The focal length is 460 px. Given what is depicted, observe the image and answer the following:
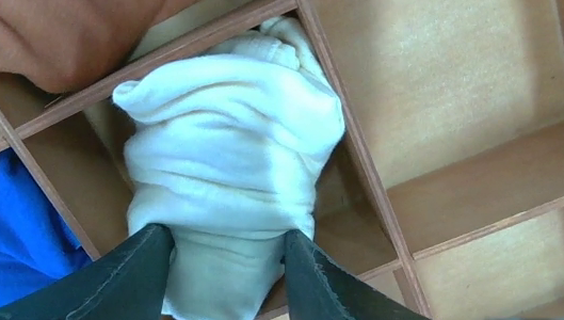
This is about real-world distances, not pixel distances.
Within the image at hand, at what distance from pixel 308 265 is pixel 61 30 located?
8.7 centimetres

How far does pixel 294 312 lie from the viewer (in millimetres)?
116

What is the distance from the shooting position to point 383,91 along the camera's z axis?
174mm

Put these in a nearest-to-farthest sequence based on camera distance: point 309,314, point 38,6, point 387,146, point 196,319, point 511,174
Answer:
1. point 309,314
2. point 38,6
3. point 196,319
4. point 511,174
5. point 387,146

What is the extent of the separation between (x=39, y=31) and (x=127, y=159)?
0.138ft

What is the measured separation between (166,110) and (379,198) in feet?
0.21

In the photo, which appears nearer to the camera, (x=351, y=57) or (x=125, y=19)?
(x=125, y=19)

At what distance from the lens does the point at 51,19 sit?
0.380 feet

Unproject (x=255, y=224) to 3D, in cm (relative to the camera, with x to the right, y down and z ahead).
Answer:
(-0.8, 1.8, 12.9)

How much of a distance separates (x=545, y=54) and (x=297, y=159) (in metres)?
0.11

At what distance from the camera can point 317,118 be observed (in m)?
0.12

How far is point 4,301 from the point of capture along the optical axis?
134 mm

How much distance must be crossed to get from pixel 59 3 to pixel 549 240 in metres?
0.20

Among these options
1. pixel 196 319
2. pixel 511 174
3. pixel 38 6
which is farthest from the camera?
pixel 511 174

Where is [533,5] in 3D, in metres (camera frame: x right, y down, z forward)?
(0.086, -0.053, 0.169)

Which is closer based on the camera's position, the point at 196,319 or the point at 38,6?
the point at 38,6

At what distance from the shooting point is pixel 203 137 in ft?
0.39

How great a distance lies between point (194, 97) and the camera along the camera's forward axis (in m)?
0.11

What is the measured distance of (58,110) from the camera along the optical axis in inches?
4.54

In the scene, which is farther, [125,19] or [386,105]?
[386,105]

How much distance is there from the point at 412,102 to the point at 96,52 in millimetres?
112

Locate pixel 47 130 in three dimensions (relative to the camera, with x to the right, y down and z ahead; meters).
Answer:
(-0.069, -0.009, 0.131)

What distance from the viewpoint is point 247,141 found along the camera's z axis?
0.12m
